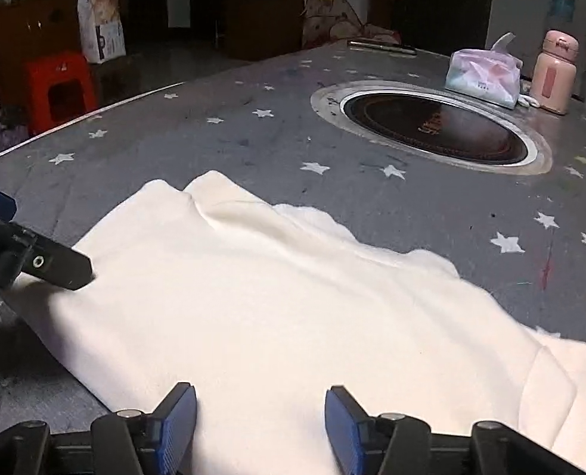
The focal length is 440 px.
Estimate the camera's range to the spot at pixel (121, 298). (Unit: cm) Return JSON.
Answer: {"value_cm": 19.1}
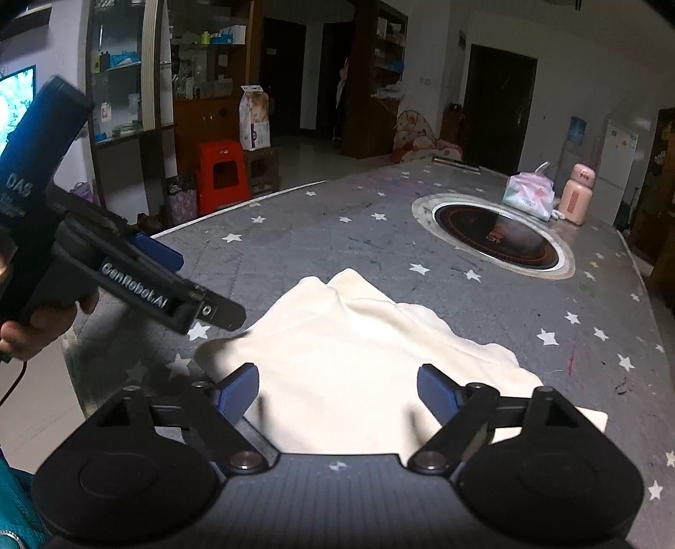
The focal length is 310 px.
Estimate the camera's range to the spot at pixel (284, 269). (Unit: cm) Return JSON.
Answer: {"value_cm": 33.3}
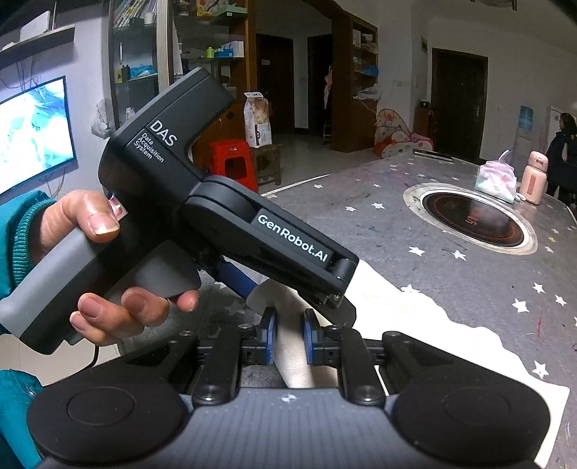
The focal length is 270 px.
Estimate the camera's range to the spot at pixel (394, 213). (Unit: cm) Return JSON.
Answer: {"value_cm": 44.1}
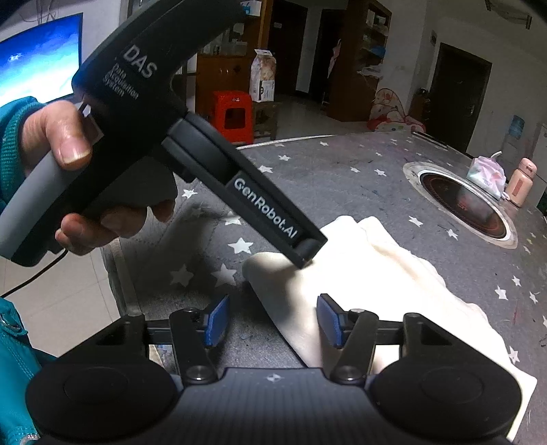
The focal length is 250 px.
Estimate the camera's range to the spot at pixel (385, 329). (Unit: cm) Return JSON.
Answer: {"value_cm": 8.7}
